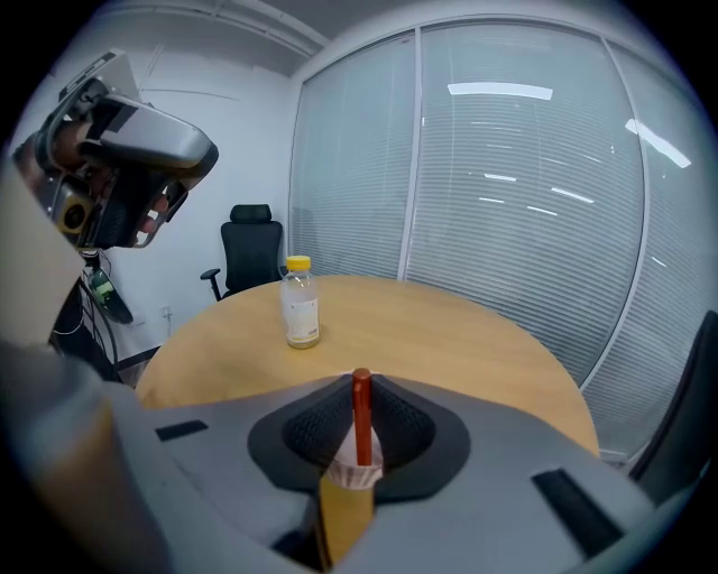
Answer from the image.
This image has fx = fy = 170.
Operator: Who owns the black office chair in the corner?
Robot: I can't tell from the photo who owns the chair.
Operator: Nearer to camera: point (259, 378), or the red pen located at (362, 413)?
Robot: The red pen located at (362, 413).
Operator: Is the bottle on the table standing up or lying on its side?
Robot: Standing upright
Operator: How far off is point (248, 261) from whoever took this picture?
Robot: 128.4 centimetres.
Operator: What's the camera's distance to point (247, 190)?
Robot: 119.6 centimetres.
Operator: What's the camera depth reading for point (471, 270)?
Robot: 68.2 centimetres.
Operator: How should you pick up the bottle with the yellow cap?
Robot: Grip its body gently and keep it level
